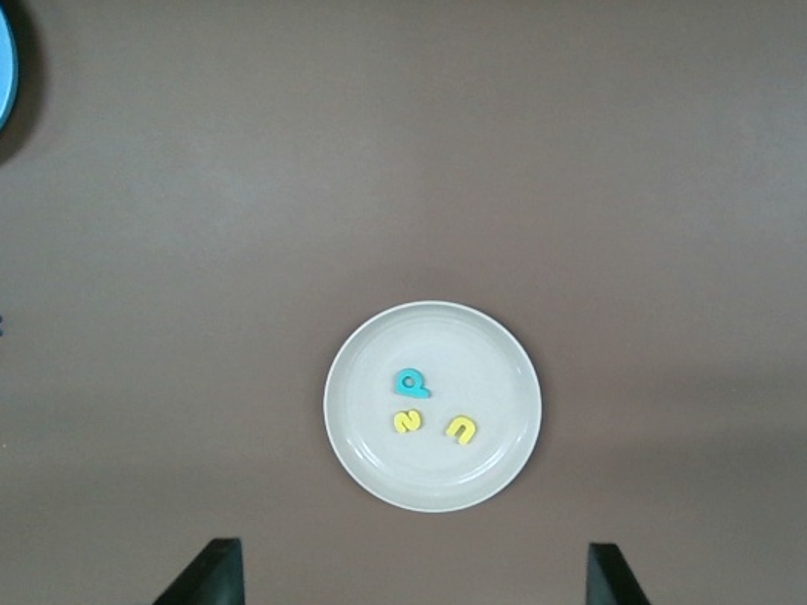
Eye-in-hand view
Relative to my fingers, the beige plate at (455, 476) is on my right.
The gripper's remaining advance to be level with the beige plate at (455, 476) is 39 cm.
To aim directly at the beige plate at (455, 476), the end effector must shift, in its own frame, down.
